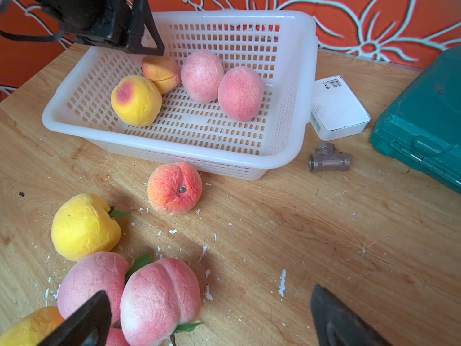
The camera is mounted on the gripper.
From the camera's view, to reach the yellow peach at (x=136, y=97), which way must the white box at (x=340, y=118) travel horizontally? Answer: left
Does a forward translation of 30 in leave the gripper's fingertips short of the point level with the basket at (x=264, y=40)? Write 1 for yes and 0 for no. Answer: 0
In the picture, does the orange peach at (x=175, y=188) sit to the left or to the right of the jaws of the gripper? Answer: left
